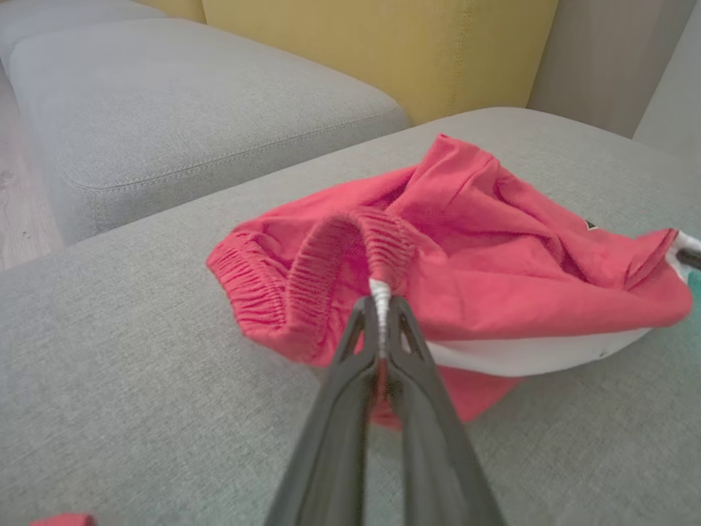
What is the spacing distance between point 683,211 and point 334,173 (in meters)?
0.35

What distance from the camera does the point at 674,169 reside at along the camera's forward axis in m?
0.40

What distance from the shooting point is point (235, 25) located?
3.676ft

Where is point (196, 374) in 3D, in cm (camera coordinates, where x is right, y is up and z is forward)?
(-7.8, -5.7, 18.5)

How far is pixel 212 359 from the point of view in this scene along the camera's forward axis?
0.19 m

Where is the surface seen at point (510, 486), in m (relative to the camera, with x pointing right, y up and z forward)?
(0.071, -0.099, 0.147)

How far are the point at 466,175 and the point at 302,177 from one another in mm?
228

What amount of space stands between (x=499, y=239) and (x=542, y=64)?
0.81 m

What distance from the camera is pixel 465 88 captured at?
0.65 meters

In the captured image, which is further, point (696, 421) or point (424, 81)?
point (424, 81)

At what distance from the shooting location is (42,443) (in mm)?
160

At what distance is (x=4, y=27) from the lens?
125.6 cm

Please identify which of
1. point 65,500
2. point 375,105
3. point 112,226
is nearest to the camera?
point 65,500

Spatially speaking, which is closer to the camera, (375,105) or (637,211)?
(637,211)

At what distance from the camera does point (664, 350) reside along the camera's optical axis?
20.1cm

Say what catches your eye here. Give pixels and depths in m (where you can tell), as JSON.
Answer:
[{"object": "garment", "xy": [468, 264]}, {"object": "yellow backrest", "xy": [380, 44], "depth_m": 0.705}]

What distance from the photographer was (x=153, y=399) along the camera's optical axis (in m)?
0.17
